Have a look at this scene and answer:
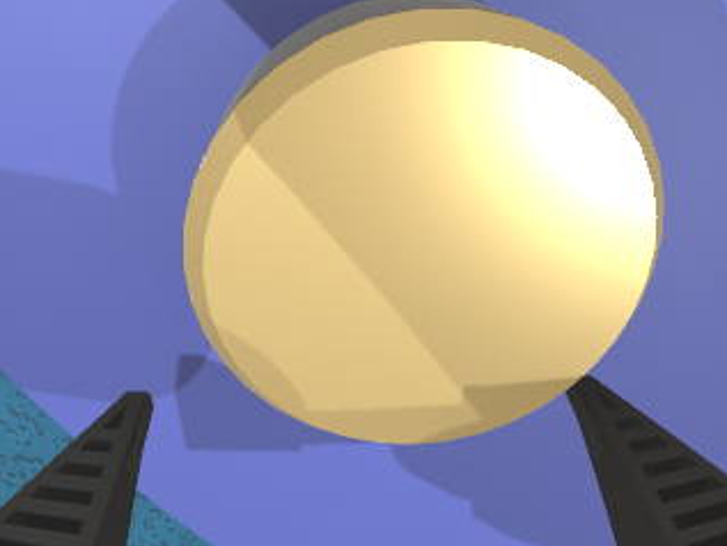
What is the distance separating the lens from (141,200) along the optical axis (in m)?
0.12

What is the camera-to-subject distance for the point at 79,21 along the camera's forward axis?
0.316ft

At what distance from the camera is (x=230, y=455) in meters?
0.16

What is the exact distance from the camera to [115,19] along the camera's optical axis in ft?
0.32

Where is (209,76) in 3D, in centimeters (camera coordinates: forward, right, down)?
(10.5, -3.0, -3.8)

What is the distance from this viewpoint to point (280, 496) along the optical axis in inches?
6.86

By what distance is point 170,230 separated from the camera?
0.12m

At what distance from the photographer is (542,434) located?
6.62 inches

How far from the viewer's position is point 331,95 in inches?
2.96

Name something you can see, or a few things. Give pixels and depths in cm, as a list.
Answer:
- can (420,221): 8.6 cm

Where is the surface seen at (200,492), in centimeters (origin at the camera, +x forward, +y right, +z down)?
(17.1, -5.1, 7.1)
